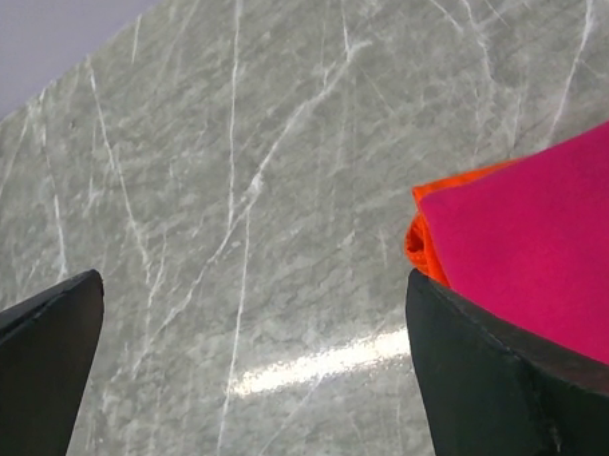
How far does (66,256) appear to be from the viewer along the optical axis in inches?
22.33

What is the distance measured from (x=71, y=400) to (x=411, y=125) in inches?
12.80

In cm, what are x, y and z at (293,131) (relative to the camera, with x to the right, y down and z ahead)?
(-1.0, -8.2, 44.7)

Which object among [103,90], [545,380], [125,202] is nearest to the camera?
[545,380]

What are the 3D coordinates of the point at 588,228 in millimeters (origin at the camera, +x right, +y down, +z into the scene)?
(137, 0, 262)

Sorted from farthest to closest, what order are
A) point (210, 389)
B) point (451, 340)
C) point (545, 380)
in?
point (210, 389), point (451, 340), point (545, 380)

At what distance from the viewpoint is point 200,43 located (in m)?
0.53

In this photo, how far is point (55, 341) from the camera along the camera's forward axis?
0.372 feet

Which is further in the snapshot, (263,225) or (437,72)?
(263,225)

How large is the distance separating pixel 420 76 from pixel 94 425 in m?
0.43

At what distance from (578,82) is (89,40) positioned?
53.0 cm

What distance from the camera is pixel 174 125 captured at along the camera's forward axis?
52.3 centimetres

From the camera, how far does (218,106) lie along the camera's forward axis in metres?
0.50

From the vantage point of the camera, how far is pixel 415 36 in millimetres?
408

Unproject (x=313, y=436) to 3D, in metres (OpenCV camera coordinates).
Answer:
(0.006, 0.150, 0.382)

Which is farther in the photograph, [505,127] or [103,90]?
[103,90]

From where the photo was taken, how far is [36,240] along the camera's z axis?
60.2 centimetres

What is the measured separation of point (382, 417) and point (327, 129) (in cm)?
22.3

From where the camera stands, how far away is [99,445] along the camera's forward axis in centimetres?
48.4

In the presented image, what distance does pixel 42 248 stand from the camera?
0.59 metres

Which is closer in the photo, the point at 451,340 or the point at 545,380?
the point at 545,380

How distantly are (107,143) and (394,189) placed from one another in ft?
1.12

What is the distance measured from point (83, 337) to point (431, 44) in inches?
13.82
